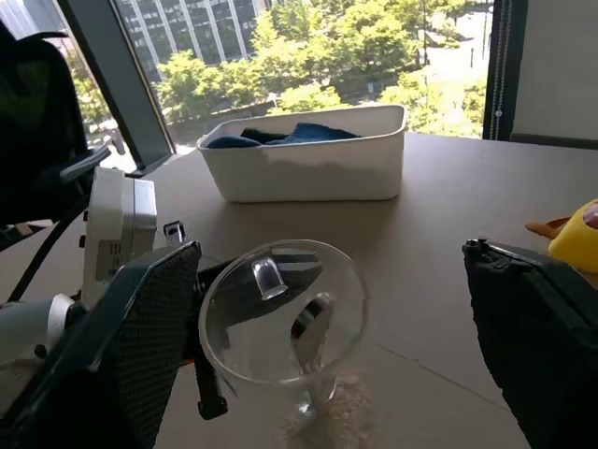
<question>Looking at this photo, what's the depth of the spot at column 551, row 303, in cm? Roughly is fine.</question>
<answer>approx. 7 cm</answer>
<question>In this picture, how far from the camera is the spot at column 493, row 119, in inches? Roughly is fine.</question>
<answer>approx. 26 in</answer>
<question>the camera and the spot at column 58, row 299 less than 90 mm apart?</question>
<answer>no</answer>
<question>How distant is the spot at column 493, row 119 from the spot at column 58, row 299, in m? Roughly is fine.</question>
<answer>approx. 0.72 m</answer>
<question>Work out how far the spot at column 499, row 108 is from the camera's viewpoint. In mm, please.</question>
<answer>approx. 653 mm</answer>
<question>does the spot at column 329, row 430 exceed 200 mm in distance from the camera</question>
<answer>yes</answer>
